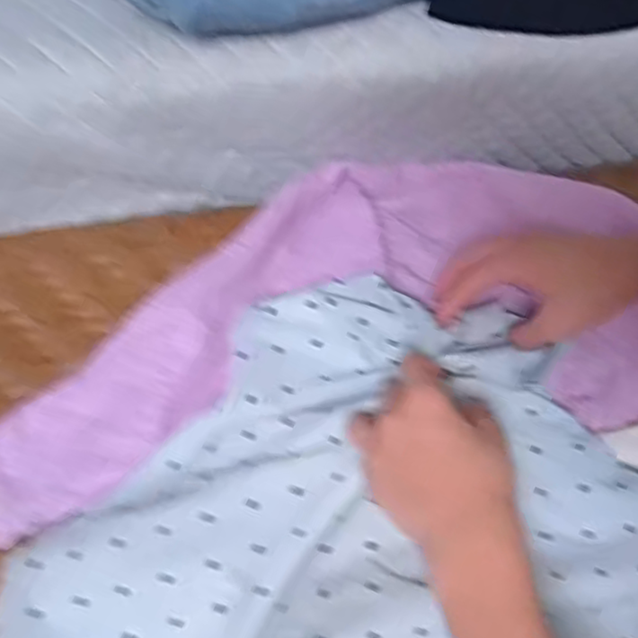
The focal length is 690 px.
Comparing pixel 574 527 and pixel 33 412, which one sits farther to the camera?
pixel 33 412

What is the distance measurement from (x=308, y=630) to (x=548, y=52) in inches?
17.47

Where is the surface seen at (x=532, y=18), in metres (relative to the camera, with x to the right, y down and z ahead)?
(0.162, -0.228, 0.522)

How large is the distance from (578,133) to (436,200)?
144mm

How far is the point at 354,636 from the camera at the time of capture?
0.393m

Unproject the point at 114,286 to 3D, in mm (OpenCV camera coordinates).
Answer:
(-172, -28, 588)

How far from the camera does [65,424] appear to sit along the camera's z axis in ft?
1.688

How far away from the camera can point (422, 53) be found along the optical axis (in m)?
0.522

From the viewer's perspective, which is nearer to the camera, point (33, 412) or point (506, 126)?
point (33, 412)

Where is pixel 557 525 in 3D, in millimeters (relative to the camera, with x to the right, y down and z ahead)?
(153, 132, 443)

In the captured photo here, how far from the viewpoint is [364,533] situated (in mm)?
443

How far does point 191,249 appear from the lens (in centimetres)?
60.3

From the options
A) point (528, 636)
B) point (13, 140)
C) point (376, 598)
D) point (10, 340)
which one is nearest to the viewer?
point (528, 636)

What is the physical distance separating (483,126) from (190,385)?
329 mm

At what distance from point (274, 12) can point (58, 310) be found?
0.968ft

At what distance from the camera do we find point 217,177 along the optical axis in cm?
57.9

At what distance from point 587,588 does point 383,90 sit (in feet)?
1.236

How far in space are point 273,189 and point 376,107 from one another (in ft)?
0.390

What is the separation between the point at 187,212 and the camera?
62.0 cm

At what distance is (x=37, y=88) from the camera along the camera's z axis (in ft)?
1.619

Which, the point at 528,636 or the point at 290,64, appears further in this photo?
the point at 290,64

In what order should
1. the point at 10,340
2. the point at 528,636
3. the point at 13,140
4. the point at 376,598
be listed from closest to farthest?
1. the point at 528,636
2. the point at 376,598
3. the point at 13,140
4. the point at 10,340

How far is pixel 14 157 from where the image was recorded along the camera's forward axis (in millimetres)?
519
